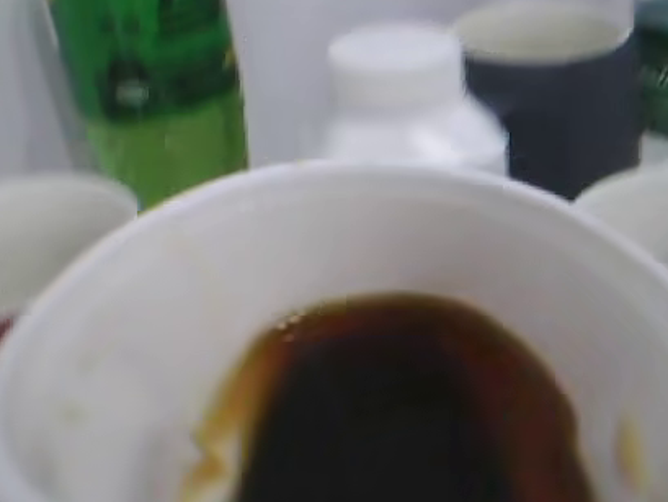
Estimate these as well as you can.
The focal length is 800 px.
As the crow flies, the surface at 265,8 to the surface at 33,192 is 15.6cm.
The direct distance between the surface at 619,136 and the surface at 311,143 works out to 15.5cm.
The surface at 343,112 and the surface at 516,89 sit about 11.2cm from each other.
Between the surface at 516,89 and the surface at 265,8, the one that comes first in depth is the surface at 516,89.
